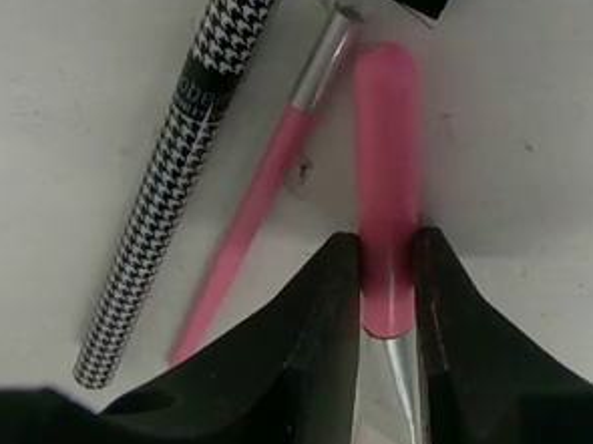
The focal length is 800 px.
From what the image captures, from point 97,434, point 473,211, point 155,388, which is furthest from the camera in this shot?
point 473,211

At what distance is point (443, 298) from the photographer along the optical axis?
0.10 metres

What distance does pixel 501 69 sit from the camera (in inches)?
4.88

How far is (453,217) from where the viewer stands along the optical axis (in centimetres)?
14.5

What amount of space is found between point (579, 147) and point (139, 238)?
0.09 meters

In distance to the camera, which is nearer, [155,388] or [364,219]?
[155,388]

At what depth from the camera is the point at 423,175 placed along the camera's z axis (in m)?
0.14

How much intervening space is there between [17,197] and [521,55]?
0.11m

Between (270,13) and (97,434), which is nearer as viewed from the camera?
(97,434)

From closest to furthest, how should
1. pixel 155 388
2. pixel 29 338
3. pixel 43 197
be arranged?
1. pixel 155 388
2. pixel 43 197
3. pixel 29 338

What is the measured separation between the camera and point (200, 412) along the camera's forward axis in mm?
72

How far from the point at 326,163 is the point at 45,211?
6.4 centimetres

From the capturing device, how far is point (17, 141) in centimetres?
16.3

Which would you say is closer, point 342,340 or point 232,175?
point 342,340

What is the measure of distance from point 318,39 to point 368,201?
0.03 meters

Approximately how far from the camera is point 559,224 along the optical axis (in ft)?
0.46

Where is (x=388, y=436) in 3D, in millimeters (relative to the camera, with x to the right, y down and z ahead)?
(21, 49, 186)

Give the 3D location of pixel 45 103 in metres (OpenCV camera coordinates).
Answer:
(-0.047, -0.023, 0.155)

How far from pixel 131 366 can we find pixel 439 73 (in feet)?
0.36

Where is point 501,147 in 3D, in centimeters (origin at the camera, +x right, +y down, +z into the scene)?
(3.5, -1.3, 13.3)

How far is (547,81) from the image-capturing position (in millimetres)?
123

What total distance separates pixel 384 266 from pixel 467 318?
5.1 cm

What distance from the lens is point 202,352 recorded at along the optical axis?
0.308 ft
